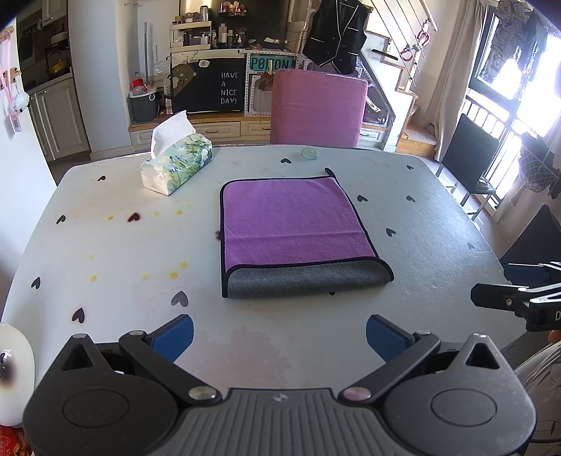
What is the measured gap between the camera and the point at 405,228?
553mm

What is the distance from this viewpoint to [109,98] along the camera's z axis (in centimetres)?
149.3

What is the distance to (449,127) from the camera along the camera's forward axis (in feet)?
7.285

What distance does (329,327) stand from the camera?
1.276ft

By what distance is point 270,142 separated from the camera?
196.3 centimetres

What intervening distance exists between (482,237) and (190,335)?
0.777m

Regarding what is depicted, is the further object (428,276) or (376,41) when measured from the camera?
(376,41)

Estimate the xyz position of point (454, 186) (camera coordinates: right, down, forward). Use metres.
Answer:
(1.606, -0.629, 1.953)

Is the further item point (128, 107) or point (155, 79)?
point (155, 79)

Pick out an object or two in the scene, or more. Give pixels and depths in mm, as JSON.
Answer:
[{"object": "small round green lid", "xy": [309, 153], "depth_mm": 687}, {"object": "purple towel", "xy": [291, 225], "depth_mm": 512}, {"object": "dark chair", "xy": [470, 154], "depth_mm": 1371}, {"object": "table", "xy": [105, 246], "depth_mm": 432}, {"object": "tissue pack", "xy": [177, 163], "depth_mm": 517}, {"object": "pink chair", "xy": [317, 107], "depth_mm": 1744}]

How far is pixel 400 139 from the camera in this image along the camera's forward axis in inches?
91.45

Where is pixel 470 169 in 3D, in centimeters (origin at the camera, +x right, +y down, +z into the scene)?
(135.4, -60.6, 142.0)

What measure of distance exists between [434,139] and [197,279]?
10.285 feet

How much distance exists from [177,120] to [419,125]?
314.5cm

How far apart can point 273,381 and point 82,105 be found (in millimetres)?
2445

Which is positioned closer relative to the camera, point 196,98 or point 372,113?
point 196,98

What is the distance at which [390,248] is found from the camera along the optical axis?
509mm

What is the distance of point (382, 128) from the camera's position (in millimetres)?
2230
